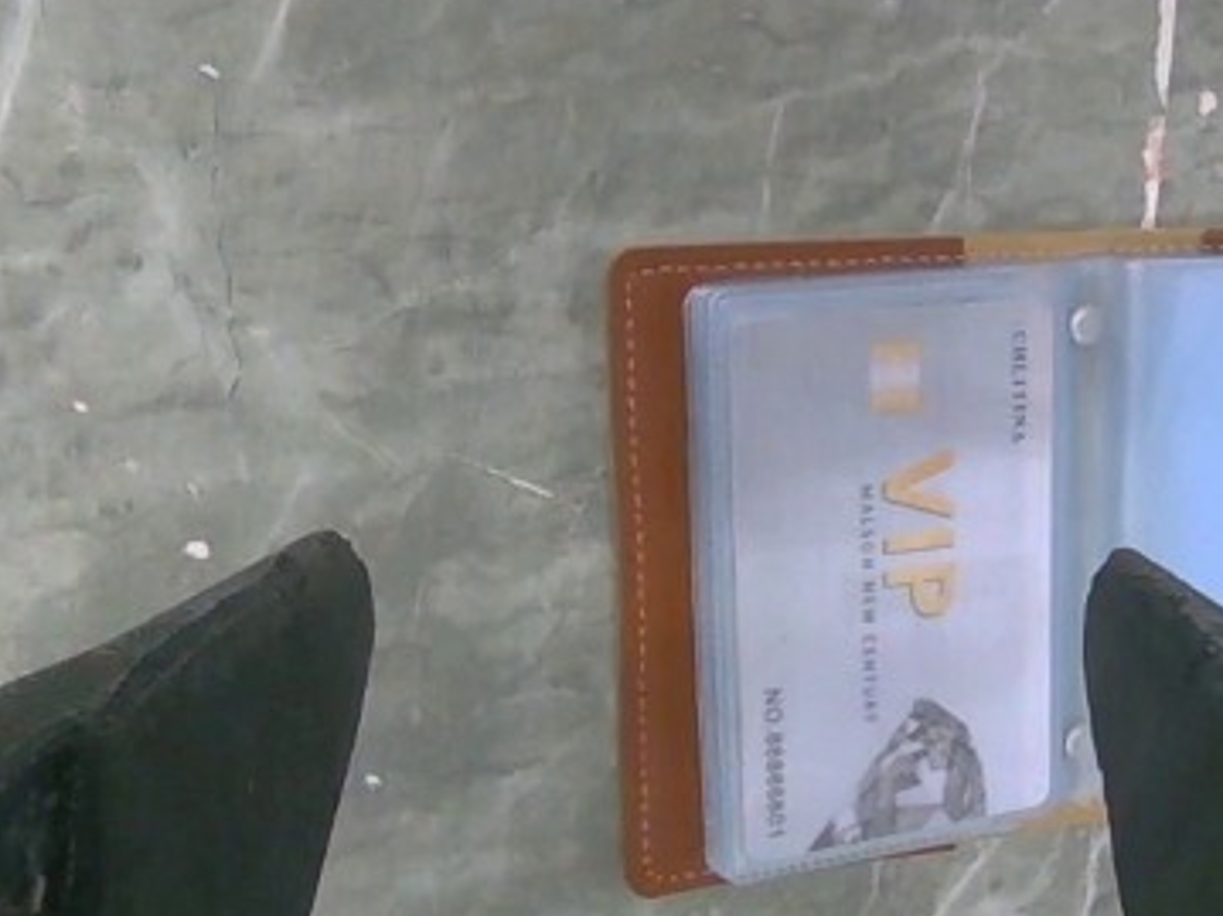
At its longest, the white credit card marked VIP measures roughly 86 mm.
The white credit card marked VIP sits 227 mm from the camera.
